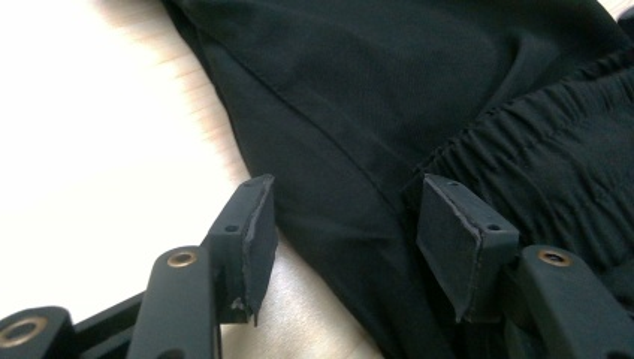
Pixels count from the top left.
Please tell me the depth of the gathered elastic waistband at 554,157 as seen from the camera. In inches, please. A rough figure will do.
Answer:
Looks like 4 inches.
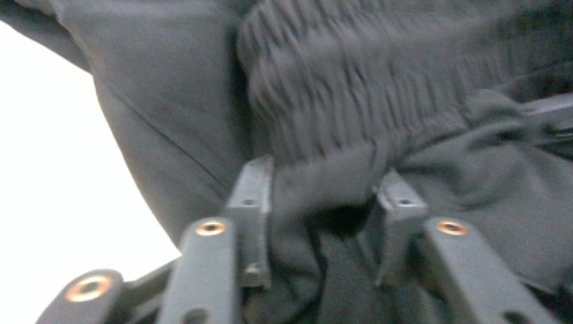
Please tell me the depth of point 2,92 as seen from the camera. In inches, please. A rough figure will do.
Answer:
Looks like 5 inches.
